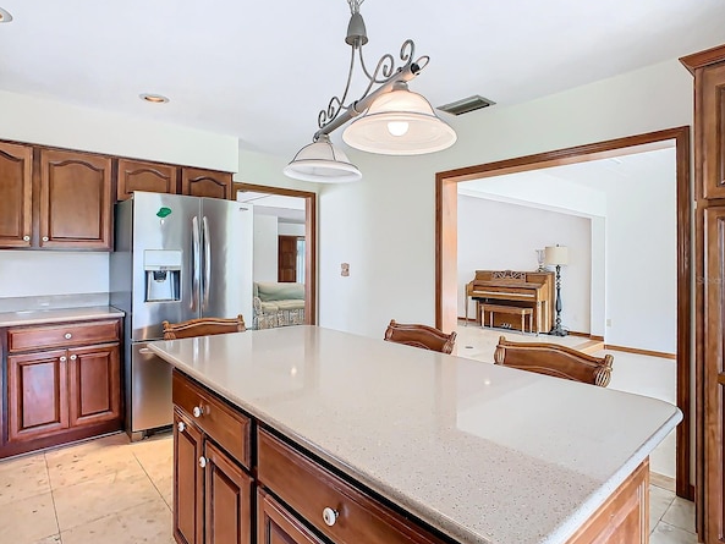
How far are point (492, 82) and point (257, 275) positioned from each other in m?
7.58

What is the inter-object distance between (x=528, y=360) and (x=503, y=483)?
101 centimetres

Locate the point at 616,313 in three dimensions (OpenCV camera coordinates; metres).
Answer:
(3.86, 0.64, 6.55)

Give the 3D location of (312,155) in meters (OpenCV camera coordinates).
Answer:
(-0.21, -0.49, 1.80)

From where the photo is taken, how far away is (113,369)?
118 inches

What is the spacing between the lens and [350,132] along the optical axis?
156 centimetres

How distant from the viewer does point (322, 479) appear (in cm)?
92

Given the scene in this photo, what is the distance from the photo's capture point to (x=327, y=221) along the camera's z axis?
4.74 meters

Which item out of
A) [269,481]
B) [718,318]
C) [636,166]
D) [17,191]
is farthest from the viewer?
[636,166]

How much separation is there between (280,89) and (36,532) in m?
2.74

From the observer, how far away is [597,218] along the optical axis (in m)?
6.68

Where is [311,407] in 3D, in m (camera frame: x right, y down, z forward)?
(-0.13, 0.36, 1.10)

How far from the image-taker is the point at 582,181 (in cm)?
605

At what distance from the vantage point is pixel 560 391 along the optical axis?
1.30 m

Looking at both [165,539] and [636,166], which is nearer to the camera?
[165,539]

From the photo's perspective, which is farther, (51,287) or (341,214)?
(341,214)

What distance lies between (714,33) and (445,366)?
2075mm

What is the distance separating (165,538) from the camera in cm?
196

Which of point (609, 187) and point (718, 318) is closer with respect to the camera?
point (718, 318)

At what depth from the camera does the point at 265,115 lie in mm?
3201

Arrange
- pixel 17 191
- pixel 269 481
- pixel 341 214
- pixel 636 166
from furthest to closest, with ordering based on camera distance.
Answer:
pixel 636 166 > pixel 341 214 > pixel 17 191 > pixel 269 481

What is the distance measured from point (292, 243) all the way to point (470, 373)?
10.2 meters

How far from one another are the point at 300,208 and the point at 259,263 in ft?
7.79
